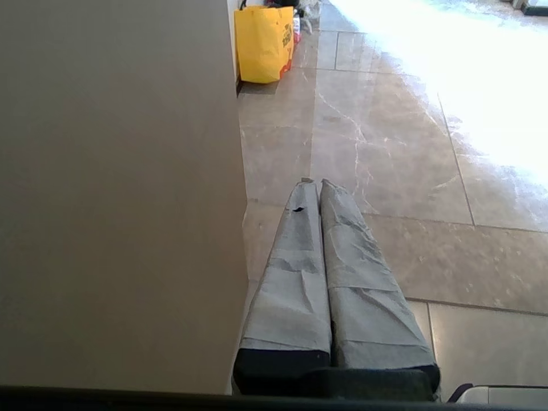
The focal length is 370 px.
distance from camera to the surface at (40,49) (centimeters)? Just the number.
19.0
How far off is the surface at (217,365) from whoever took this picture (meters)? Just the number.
0.626
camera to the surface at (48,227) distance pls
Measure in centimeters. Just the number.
20.4
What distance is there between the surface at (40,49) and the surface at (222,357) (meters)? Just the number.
0.587
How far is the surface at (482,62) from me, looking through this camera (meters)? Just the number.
1.623
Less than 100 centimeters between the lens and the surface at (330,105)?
no
